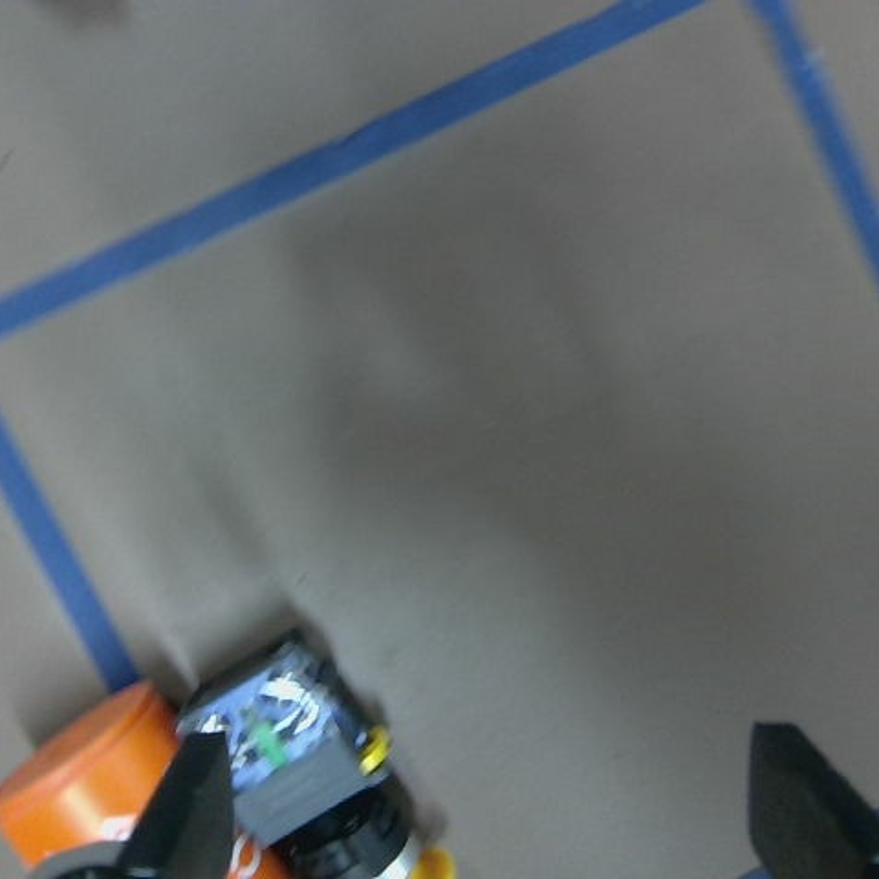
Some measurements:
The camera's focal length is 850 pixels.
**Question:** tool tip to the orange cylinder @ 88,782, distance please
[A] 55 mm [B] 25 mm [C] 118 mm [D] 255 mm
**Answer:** [C]

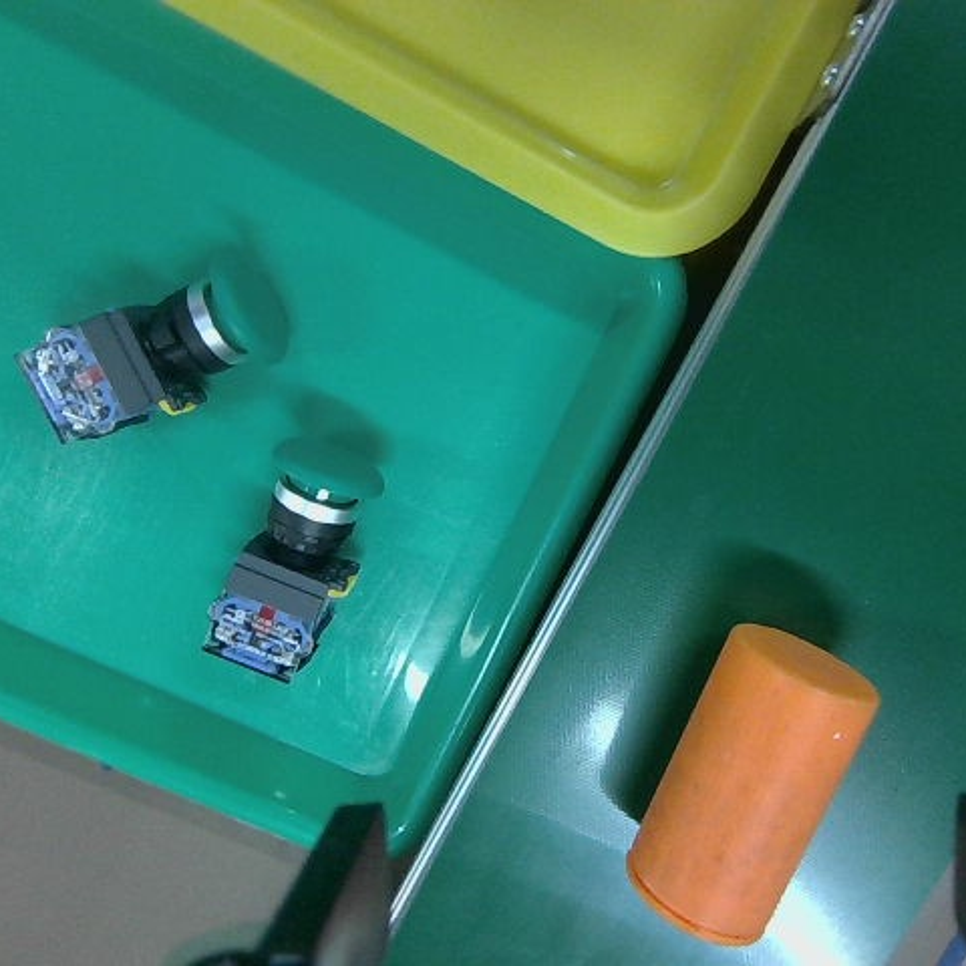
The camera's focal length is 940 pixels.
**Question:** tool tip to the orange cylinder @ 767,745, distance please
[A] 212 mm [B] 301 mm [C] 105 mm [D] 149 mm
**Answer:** [C]

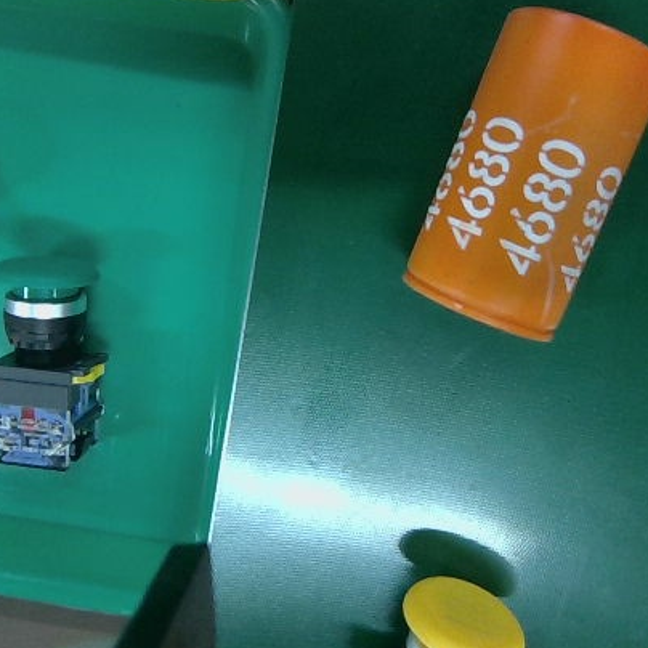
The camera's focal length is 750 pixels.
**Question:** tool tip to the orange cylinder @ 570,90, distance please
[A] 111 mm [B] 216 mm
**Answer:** [A]

